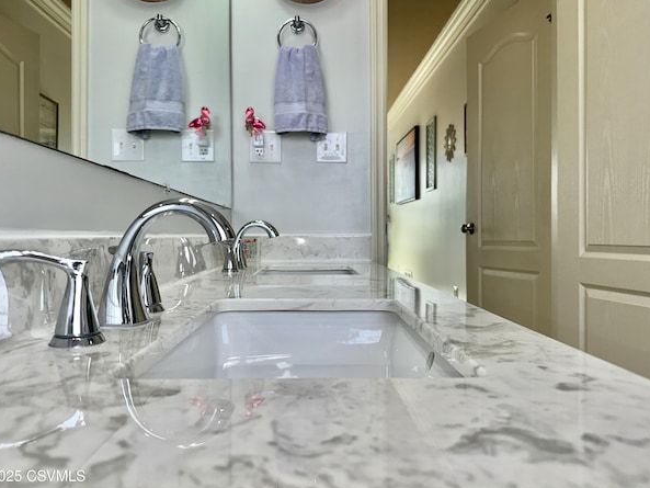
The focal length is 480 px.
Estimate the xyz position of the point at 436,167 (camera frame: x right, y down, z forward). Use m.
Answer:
(0.93, -0.64, 3.93)

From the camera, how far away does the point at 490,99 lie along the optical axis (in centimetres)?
242

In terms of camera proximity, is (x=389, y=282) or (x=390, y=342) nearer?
(x=390, y=342)

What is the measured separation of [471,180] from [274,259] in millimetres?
1329

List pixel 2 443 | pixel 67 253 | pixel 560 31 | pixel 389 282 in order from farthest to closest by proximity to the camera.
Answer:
pixel 560 31 → pixel 389 282 → pixel 67 253 → pixel 2 443

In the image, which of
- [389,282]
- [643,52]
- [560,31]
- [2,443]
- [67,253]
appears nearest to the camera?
[2,443]

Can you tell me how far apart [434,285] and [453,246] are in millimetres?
629

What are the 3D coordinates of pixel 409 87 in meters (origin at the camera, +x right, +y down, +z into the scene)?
(0.84, -1.57, 4.73)

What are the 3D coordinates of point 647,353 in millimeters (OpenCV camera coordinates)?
(916, 311, 1354)

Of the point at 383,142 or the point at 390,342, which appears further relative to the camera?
the point at 383,142

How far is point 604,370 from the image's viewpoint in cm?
37

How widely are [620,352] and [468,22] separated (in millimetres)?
2398

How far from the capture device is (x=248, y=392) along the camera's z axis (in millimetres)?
326

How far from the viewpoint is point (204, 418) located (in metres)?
0.28

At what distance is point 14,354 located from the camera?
0.43m

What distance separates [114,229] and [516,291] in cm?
191

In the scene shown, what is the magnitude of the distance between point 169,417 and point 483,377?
221 mm

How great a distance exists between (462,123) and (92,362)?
3.22 metres

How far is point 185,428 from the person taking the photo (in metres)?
0.26

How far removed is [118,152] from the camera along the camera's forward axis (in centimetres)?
97

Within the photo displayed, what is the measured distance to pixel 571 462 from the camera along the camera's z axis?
0.22 metres

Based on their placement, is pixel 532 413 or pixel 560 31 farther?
pixel 560 31

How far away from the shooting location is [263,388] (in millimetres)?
333
